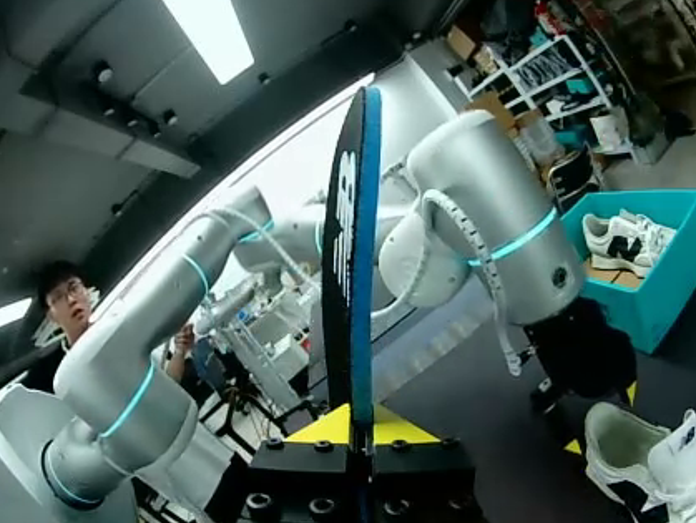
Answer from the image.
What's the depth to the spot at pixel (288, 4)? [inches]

118.2 inches.

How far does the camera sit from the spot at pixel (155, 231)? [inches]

178.6 inches.

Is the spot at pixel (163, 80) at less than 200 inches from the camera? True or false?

True.

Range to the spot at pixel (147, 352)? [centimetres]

37.8 centimetres.

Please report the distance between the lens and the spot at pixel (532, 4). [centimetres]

221.8 centimetres.

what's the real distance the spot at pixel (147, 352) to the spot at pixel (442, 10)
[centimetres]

525.7 centimetres.

